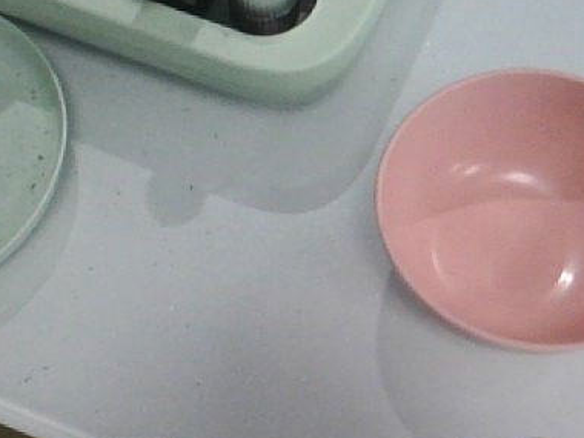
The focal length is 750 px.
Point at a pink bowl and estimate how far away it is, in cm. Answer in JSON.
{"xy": [538, 205], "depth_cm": 36.7}
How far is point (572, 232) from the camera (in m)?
0.363
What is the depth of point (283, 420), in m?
0.348
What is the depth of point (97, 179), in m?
0.393
